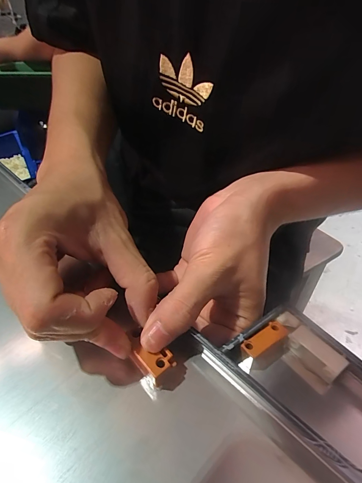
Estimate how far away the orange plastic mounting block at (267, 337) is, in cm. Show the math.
Edges: (246, 353), (283, 325)
Actual size ≈ 3.0 cm
Size in pixels = √((283 - 246)² + (353 - 325)²) = 46 px
Focal length ≈ 280 px
Distance from the camera = focal length · actual size / size in pixels = 280 · 3.0 / 46 = 18.3 cm
